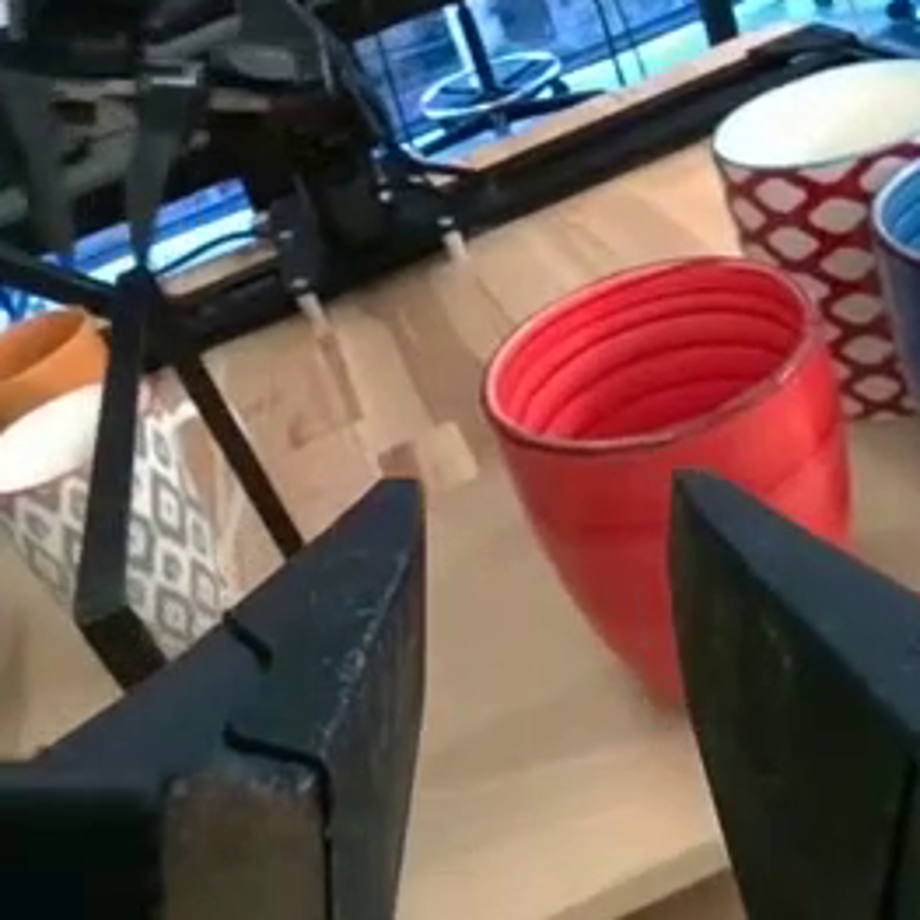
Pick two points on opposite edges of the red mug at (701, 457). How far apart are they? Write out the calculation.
Real span ≈ 8.1 cm
Endpoints: (542, 543), (834, 386)
Apparent span = sqrt((834 - 542)^2 + (543 - 386)^2) = 332 px
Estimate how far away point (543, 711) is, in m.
0.339
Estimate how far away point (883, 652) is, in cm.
7.0
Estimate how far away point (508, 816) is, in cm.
31.1
